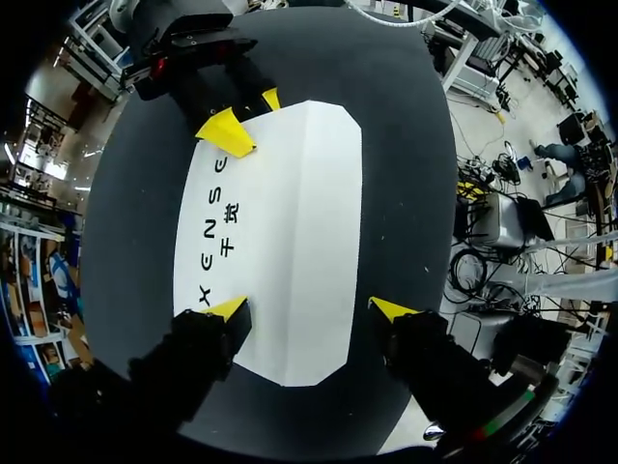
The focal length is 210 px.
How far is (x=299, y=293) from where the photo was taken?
10.0 centimetres

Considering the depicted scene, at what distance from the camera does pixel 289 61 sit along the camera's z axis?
23.3cm

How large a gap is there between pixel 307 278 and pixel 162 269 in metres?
0.22

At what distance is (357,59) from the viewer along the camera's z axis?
0.740 feet

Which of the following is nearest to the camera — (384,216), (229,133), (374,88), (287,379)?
(287,379)

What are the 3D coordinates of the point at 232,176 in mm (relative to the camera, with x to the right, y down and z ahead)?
(-57, -37, 137)

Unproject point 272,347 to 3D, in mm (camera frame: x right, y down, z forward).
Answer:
(-21, 68, 100)

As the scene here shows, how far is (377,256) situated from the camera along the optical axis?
0.19 meters

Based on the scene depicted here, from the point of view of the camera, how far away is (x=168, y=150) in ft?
0.75

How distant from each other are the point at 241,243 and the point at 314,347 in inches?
2.97

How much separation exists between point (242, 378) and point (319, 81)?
0.39 metres

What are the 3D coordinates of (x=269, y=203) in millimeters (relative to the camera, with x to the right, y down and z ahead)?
(-23, -14, 114)

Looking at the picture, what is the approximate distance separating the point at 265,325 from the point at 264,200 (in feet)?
0.24

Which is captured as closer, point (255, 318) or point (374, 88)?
point (255, 318)

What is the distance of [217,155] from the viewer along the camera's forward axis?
15.8 cm

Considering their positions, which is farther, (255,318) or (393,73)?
(393,73)

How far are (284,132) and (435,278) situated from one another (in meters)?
0.20

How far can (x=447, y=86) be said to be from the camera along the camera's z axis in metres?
0.91

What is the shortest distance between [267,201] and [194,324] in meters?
0.08

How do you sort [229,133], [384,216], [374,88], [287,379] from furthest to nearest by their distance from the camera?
[374,88]
[384,216]
[229,133]
[287,379]

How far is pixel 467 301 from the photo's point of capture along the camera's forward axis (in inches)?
27.89

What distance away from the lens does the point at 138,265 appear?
212mm

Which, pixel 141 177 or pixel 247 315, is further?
pixel 141 177
